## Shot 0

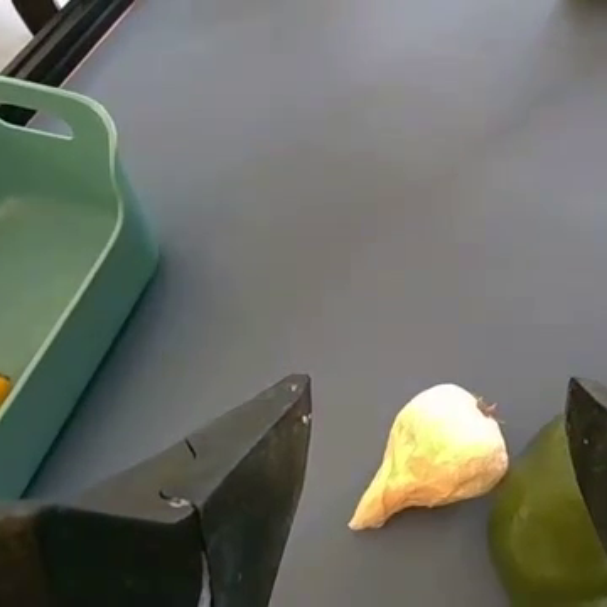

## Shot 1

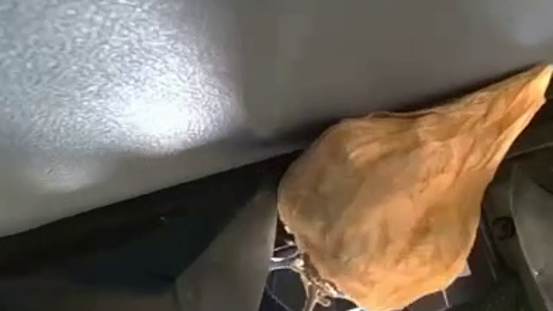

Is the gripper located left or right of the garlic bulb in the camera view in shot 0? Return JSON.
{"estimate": "left"}
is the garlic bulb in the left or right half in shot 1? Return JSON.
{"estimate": "right"}
